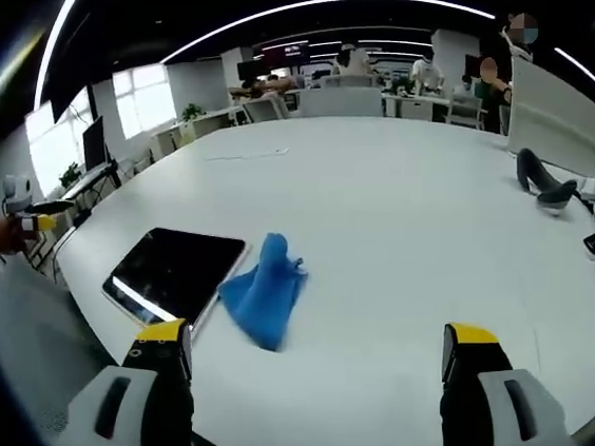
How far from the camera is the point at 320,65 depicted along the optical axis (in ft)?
15.098

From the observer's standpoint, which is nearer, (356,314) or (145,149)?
(356,314)

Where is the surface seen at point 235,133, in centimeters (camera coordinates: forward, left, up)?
(106.4, 32.5, 46.8)

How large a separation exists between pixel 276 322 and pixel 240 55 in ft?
19.469

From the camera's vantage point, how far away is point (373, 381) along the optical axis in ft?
0.425

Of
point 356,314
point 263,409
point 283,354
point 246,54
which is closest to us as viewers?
point 263,409

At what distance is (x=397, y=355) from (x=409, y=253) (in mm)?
126

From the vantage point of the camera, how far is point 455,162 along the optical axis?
0.437 m

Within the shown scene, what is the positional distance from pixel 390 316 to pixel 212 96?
6271 mm

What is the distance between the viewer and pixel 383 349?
0.493ft

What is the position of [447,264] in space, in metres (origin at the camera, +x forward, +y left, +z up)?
(0.207, -0.170, -0.046)

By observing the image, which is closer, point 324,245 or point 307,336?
point 307,336

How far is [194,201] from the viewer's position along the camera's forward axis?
43.2 centimetres

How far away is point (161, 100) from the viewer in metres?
3.897

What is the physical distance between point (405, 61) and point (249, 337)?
242.67 inches

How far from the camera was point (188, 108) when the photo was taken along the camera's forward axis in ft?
11.846

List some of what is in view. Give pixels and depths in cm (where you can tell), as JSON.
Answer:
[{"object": "mirror", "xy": [174, 272]}, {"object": "blue cleaning cloth", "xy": [264, 289], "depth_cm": 19.6}, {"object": "white worktop", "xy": [409, 224], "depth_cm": 27.6}]

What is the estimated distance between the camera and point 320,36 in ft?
12.726
